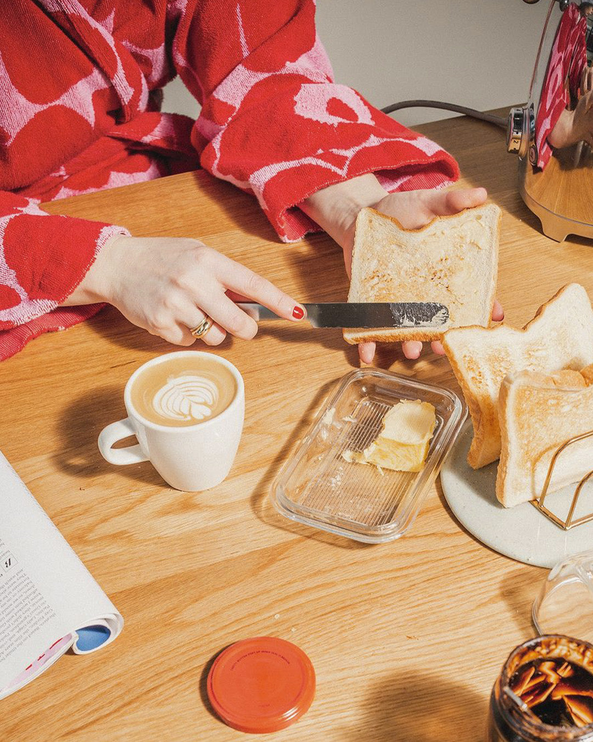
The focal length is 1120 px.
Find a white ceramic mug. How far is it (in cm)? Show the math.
Pixel: (180, 443)
Edges: (99, 443), (241, 432)
Apparent size = √((241 − 99)² + (443 − 432)²) = 142 px
Physical size ≈ 9.8 cm
Depth = focal length × physical size ÷ apparent size = 1120 × 9.8 ÷ 142 = 77.3 cm
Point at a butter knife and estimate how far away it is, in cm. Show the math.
Pixel: (363, 315)
Edges: (237, 304), (448, 316)
Apparent size = √((448 − 237)² + (316 − 304)²) = 211 px
Physical size ≈ 16.4 cm
Depth = focal length × physical size ÷ apparent size = 1120 × 16.4 ÷ 211 = 87.1 cm
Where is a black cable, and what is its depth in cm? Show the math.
Pixel: (446, 108)
Edges: (381, 109), (505, 120)
Apparent size = √((505 − 381)² + (120 − 109)²) = 124 px
Physical size ≈ 13.0 cm
Depth = focal length × physical size ÷ apparent size = 1120 × 13.0 ÷ 124 = 117.4 cm
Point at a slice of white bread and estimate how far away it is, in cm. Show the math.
Pixel: (427, 269)
Edges: (350, 283), (497, 254)
Apparent size = √((497 − 350)² + (283 − 254)²) = 150 px
Physical size ≈ 12.3 cm
Depth = focal length × physical size ÷ apparent size = 1120 × 12.3 ÷ 150 = 91.8 cm
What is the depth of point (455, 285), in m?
0.90
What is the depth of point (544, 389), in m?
0.73
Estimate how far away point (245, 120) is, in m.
1.03
